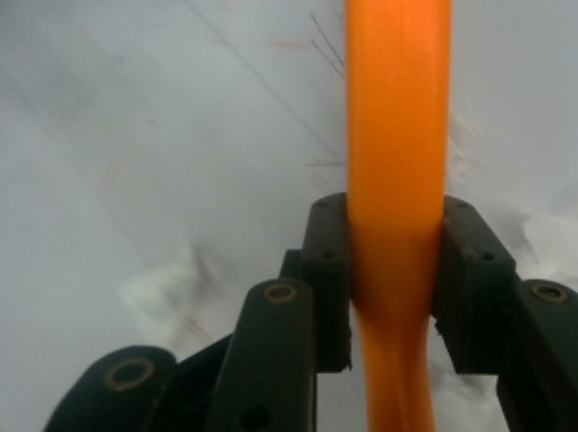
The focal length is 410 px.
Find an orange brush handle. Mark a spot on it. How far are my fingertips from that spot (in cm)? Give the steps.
Where the fingertips would meet: pixel (384, 236), depth ≈ 11.2 cm
Orange brush handle: pixel (395, 8), depth ≈ 7.9 cm
Forward = object depth − fingertip depth = 7.9 − 11.2 = -3.3 cm
Right of the fingertips ≈ 0.0 cm
Down from the fingertips ≈ -4.7 cm
Total distance = √(forward² + right² + down²) = √((-3.3)² + 0.0² + (-4.7)²) = 5.7 cm
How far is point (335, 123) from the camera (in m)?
0.166
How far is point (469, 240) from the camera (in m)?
0.082
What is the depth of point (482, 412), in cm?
13.8
